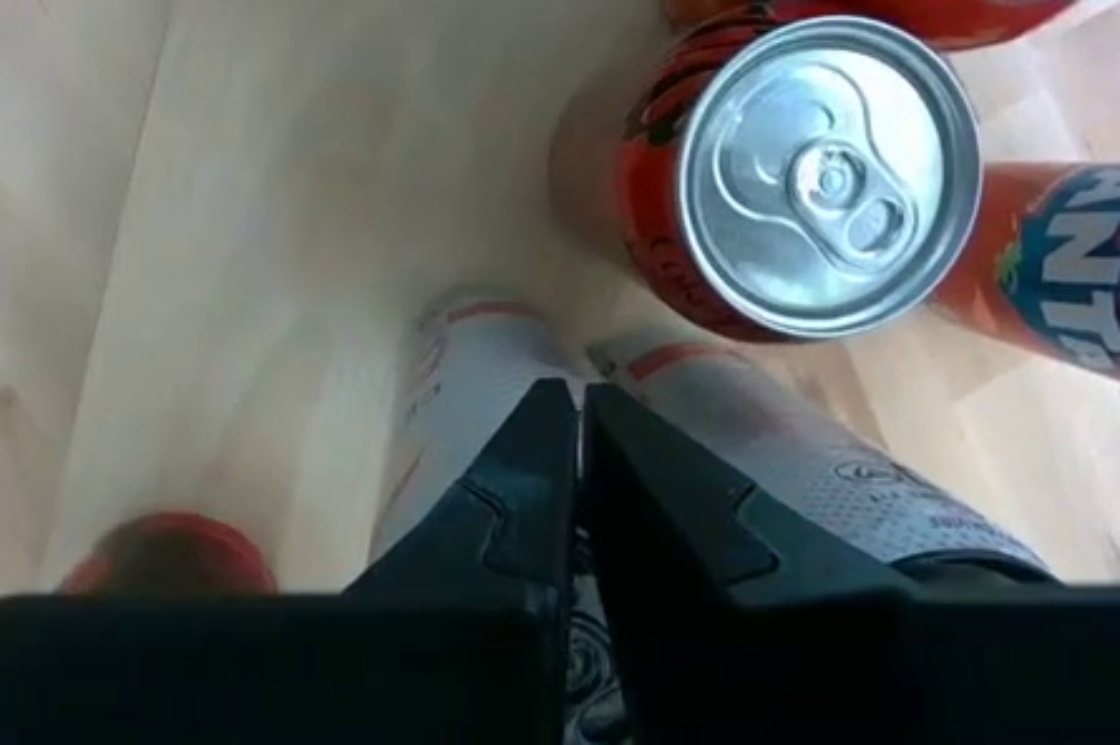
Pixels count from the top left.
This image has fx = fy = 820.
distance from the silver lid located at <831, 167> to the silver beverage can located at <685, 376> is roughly 82mm
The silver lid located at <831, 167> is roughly 53mm across.
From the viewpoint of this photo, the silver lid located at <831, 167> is 138mm away.
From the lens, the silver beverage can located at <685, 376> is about 207mm away.
